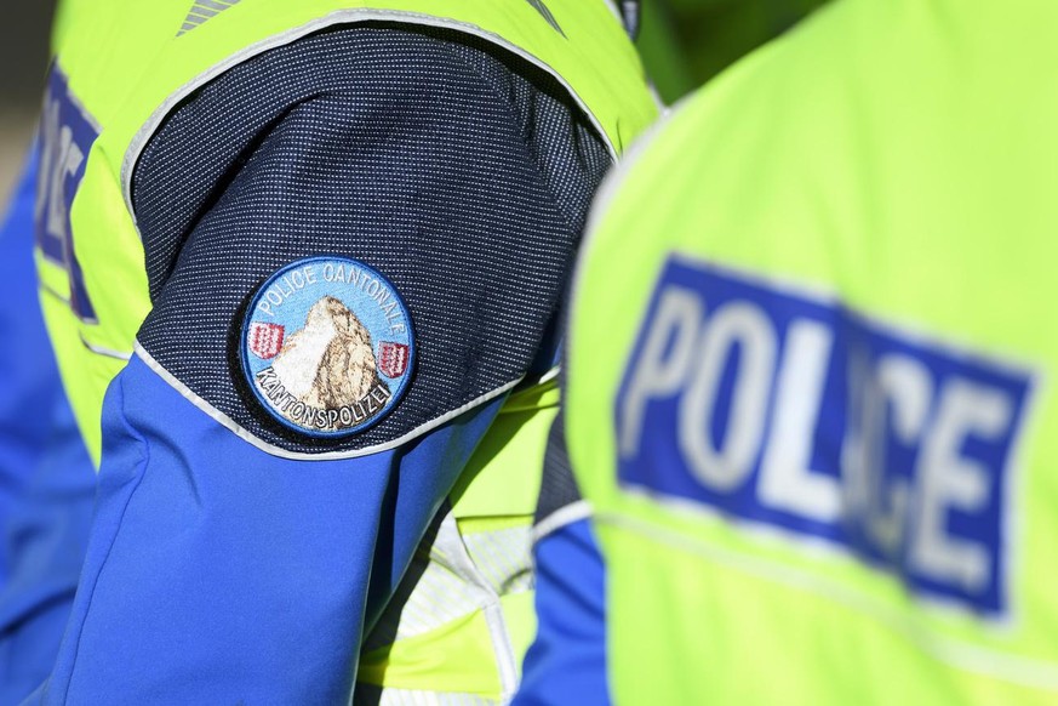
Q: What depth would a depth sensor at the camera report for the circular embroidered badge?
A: 0.759 metres
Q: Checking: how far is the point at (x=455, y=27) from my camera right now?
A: 0.798 metres
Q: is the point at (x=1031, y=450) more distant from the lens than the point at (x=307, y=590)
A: No
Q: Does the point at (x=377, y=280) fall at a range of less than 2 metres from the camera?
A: Yes
